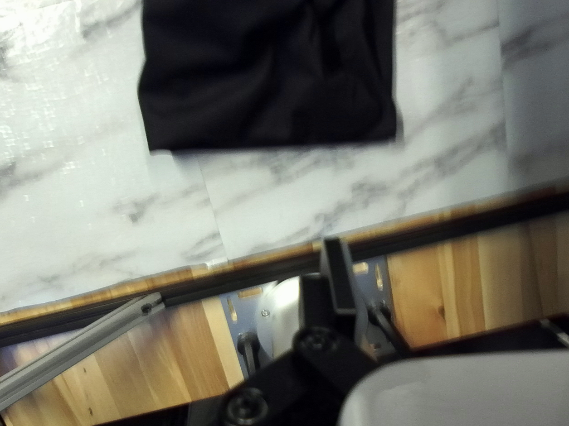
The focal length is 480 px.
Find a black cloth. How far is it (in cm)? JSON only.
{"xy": [267, 74], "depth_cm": 42.4}
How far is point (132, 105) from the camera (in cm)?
44.7
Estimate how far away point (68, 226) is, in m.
0.484
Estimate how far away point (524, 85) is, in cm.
46.5
